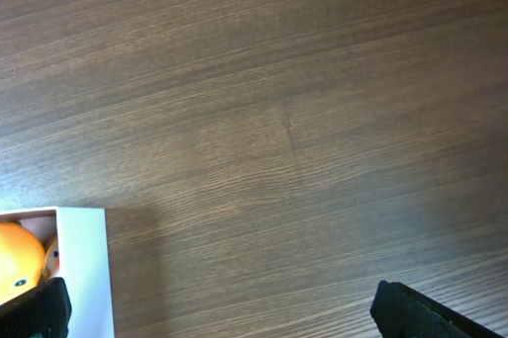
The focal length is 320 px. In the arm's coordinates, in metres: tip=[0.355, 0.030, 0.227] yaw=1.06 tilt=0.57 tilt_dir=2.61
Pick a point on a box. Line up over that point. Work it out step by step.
Box: pixel (78, 223)
Going straight down, the gripper lands at: (228, 242)
Gap right in the image: about -0.129 m
Gap up in the image: about 0.018 m
Image right, in the arm's axes = (cos(yaw), sin(yaw)) = (cos(1.06), sin(1.06)) = (0.489, 0.872)
Image up, in the arm's axes = (-sin(yaw), cos(yaw)) = (-0.872, 0.489)
Move = gap right * image right + gap up * image up = -0.129 * (0.489, 0.872) + 0.018 * (-0.872, 0.489) = (-0.079, -0.104) m
New position = tip + move = (0.355, 0.030) + (-0.079, -0.104) = (0.276, -0.074) m
Length of the move = sqrt((-0.079)^2 + (-0.104)^2) = 0.131 m
Lined up before moving (within 0.02 m)? 0.131 >= 0.02, so no
